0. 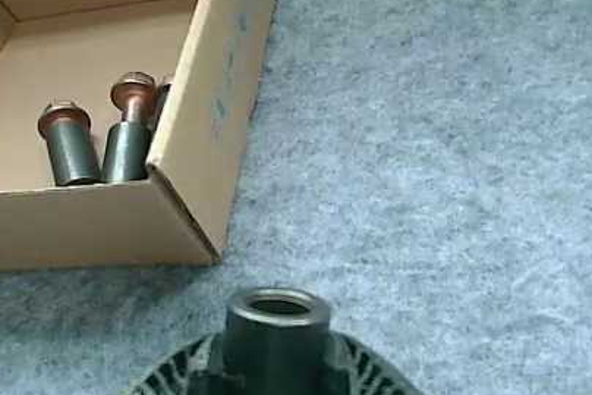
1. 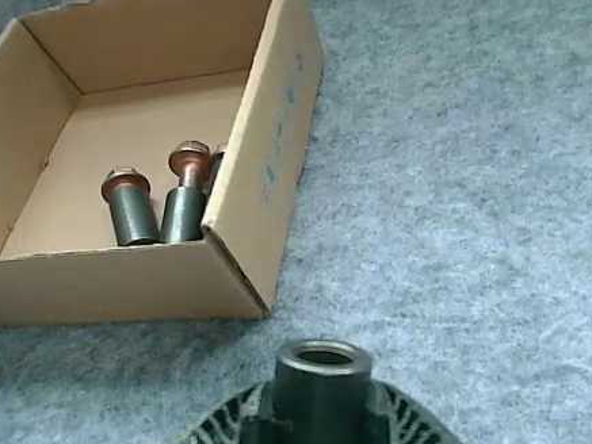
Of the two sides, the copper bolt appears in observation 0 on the left.
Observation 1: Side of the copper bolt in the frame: left.
